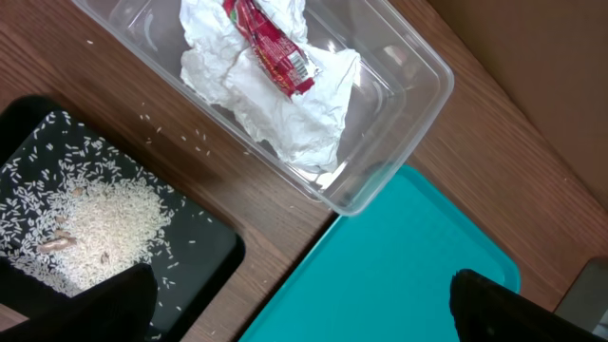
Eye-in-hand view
Prompt: In the photo, does the red wrapper appear to the left of the hand?
Response: Yes

Prompt: how much left or right till im lined up with the black tray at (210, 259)
Response: Just about 0.115 m left.

Prompt: How far back from the lens is the red wrapper?
Response: Depth: 0.342 m.

Prompt: Along the gripper's pointing direction, would the black tray lie beyond a 0.44 m advance?
Response: No

